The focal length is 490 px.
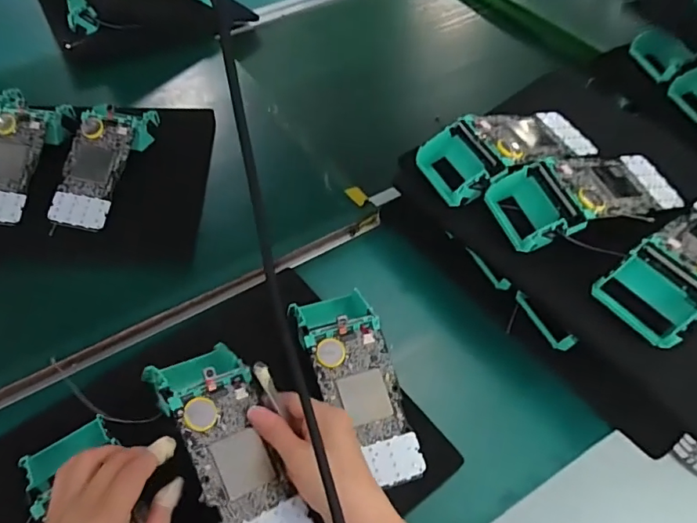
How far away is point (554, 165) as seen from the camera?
47.7cm

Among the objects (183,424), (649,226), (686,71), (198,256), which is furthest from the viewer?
(686,71)

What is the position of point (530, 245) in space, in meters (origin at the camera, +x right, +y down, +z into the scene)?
(0.153, -0.010, 0.456)

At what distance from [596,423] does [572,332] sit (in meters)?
0.083

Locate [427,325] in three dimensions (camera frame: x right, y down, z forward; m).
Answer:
(0.078, 0.070, 0.525)

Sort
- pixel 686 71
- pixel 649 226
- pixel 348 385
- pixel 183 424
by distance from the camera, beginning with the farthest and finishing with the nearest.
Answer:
pixel 686 71, pixel 649 226, pixel 348 385, pixel 183 424

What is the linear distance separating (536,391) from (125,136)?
50.1 centimetres

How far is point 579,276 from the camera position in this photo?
1.556ft

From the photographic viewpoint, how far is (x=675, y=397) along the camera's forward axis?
0.440 meters

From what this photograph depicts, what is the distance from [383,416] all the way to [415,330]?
0.135 metres

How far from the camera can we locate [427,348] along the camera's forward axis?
515mm

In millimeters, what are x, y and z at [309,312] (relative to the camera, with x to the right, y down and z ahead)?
(-39, 50, 456)

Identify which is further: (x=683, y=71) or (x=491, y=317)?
(x=683, y=71)

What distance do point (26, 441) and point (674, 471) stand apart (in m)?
1.629

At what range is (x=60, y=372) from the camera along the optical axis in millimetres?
411

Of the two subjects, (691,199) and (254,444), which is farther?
(691,199)

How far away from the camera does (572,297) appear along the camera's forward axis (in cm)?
47.8

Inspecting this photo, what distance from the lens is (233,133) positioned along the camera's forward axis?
2.099ft

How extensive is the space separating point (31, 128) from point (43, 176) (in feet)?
0.178

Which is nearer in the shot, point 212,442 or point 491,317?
point 212,442

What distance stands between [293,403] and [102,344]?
20.2cm

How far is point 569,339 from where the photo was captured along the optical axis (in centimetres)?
47.7

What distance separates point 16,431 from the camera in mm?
380
